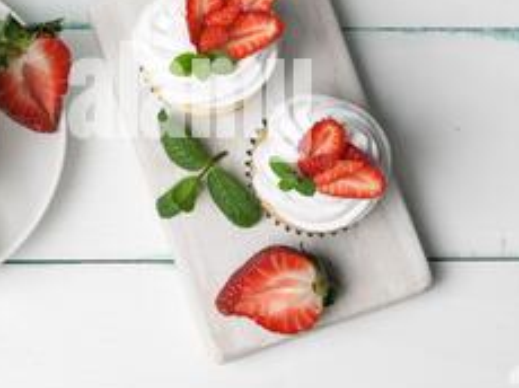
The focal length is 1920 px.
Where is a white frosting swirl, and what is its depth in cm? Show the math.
Pixel: (177, 41)
Opposite edges: (138, 21), (247, 98)
Apparent span = sqrt((247 - 138)**2 + (98 - 21)**2) = 133 px
Physical span ~ 5.9 cm
Depth = focal length * physical span / apparent span = 1920 * 5.9 / 133 = 85.2 cm
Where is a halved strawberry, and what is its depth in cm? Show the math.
Pixel: (278, 292)
Opposite edges: (217, 296), (330, 287)
Apparent span = sqrt((330 - 217)**2 + (296 - 287)**2) = 113 px
Physical span ~ 5.1 cm
Depth = focal length * physical span / apparent span = 1920 * 5.1 / 113 = 86.7 cm
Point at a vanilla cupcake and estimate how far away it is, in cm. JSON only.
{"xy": [208, 43], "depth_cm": 83.8}
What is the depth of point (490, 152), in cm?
90.7
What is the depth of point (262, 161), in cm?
86.1
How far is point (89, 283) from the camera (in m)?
0.892
